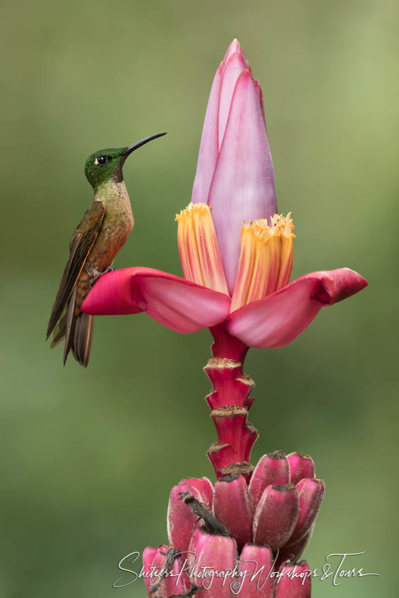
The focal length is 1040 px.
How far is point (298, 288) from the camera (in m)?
0.377
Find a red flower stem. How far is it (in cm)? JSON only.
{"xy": [230, 405], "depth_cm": 40.8}
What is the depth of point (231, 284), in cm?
42.0
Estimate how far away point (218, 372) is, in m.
0.411
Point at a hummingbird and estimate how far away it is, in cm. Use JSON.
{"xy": [93, 249], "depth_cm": 51.6}
